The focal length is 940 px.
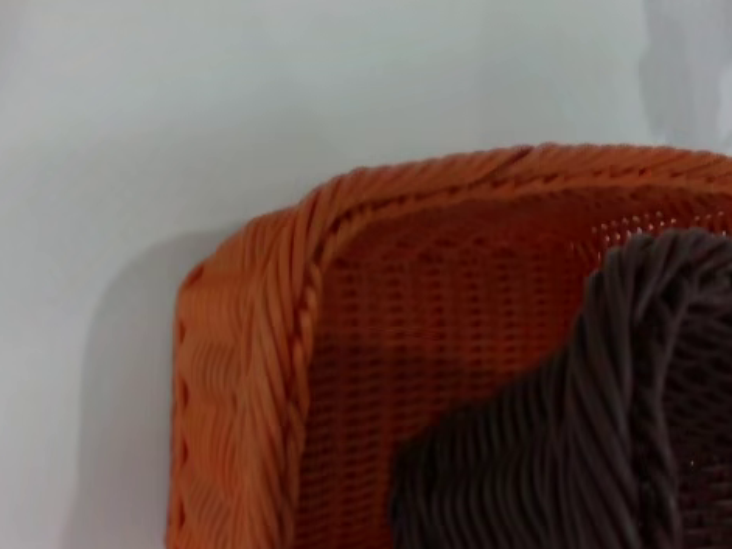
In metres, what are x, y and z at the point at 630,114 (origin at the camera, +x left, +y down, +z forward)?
(-0.128, -0.078, 0.465)

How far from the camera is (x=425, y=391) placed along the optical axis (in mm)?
382

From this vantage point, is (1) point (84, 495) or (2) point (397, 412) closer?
(1) point (84, 495)

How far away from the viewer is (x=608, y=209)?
0.38 meters

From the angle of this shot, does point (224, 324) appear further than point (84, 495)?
No

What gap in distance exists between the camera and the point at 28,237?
271 millimetres

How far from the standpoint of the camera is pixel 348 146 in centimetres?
34.7

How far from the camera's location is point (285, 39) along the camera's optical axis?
320mm

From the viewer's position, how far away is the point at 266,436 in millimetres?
225

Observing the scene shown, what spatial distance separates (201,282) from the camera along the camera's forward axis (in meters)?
0.28

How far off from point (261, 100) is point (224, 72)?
17mm

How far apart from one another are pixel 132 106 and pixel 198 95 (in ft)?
0.08

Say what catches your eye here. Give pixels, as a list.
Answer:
- orange basket [310,364]
- brown basket [651,473]

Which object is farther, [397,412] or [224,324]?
[397,412]

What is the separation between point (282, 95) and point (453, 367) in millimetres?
138

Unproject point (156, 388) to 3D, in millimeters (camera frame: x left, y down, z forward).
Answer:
(69, 37, 308)

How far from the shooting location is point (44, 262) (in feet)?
0.90

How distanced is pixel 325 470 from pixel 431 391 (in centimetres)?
5.9
